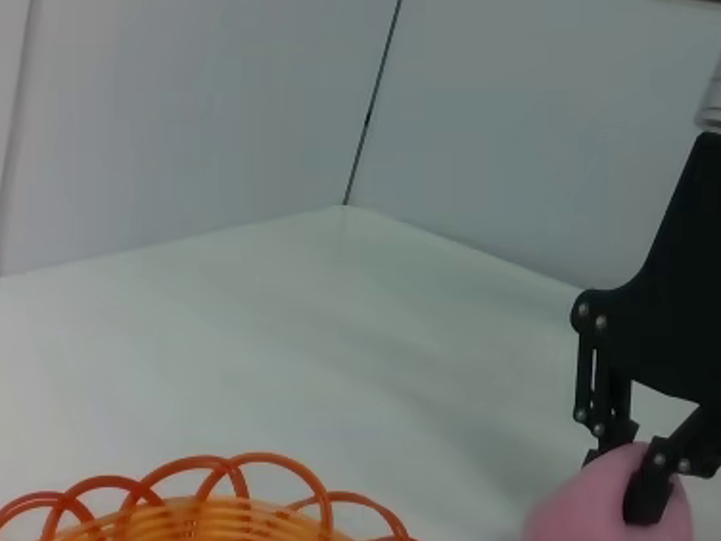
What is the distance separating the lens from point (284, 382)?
561 mm

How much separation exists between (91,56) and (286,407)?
0.208 meters

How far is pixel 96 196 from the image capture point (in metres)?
0.639

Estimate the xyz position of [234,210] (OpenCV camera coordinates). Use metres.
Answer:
(-0.084, -0.040, 0.778)

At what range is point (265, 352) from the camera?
0.593 m

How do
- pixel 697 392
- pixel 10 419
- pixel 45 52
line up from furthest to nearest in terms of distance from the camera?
pixel 45 52 → pixel 10 419 → pixel 697 392

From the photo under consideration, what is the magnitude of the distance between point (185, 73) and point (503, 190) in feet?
1.003

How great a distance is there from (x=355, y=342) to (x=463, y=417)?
8.8 cm

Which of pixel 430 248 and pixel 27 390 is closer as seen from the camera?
pixel 27 390

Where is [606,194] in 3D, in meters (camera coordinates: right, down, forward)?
(0.181, -0.055, 0.862)

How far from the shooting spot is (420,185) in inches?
35.77

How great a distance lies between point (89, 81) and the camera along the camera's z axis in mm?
600

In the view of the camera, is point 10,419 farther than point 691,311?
Yes

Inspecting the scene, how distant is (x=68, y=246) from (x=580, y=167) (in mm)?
399

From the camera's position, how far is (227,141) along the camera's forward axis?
0.736 m

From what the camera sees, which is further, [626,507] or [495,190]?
[495,190]

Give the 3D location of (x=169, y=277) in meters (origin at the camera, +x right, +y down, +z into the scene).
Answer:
(-0.108, 0.004, 0.663)

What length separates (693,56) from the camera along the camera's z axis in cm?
82.4

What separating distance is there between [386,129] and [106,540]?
0.607 meters

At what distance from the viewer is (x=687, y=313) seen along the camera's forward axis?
0.397m

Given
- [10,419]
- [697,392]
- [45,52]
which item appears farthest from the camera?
[45,52]

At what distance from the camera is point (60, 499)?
0.330 meters

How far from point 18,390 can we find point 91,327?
0.085 metres
